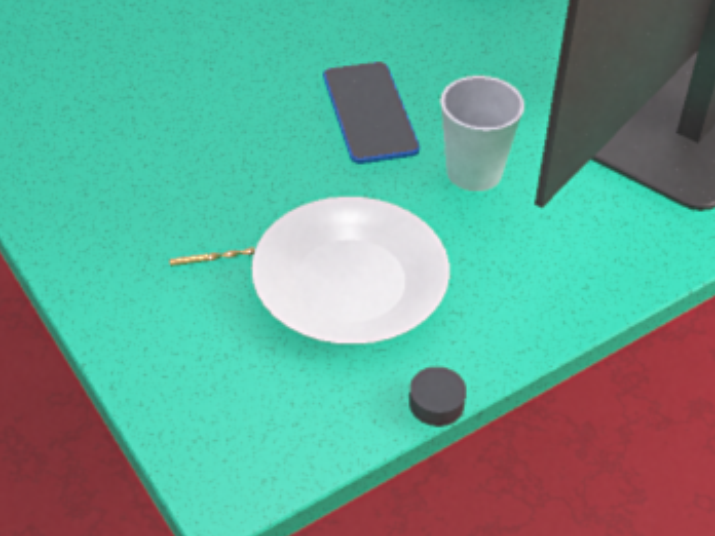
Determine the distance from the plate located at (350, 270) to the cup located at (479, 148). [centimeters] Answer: 16.7 cm
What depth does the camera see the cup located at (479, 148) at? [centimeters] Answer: 116.4 cm
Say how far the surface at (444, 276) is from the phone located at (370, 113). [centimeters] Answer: 24.2 cm
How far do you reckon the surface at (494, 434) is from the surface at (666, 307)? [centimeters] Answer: 73.1 cm
